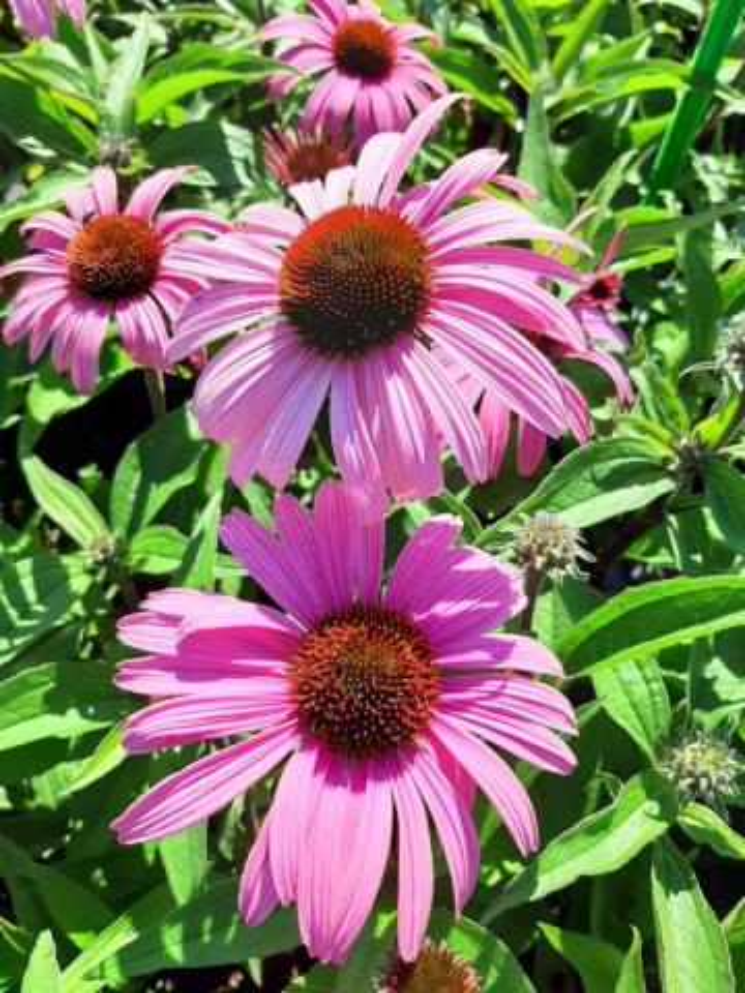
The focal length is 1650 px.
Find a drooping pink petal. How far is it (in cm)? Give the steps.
Location: (359, 865)
Edges: (323, 960), (365, 762)
Apparent span = sqrt((365 - 323)**2 + (960 - 762)**2) = 202 px
Physical span ~ 4.4 cm
Distance from the camera = focal length * physical span / apparent span = 1650 * 4.4 / 202 = 35.9 cm
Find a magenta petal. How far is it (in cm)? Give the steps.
Location: (412, 865)
Edges: (404, 768), (414, 956)
Apparent span = sqrt((414 - 404)**2 + (956 - 768)**2) = 188 px
Physical span ~ 4.1 cm
Distance from the camera = focal length * physical span / apparent span = 1650 * 4.1 / 188 = 36.0 cm
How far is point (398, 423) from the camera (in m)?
0.387
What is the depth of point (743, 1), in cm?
49.8
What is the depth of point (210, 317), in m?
0.412
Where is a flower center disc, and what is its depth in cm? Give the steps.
Location: (365, 681)
Edges: (365, 605), (365, 756)
Apparent span = 756 - 605 = 151 px
Physical span ~ 3.4 cm
Distance from the camera = focal length * physical span / apparent span = 1650 * 3.4 / 151 = 37.2 cm
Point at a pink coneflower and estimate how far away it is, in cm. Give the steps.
Location: (346, 714)
Edges: (168, 590), (537, 843)
Apparent span = sqrt((537 - 168)**2 + (843 - 590)**2) = 447 px
Physical span ~ 10.1 cm
Distance from the camera = focal length * physical span / apparent span = 1650 * 10.1 / 447 = 37.3 cm
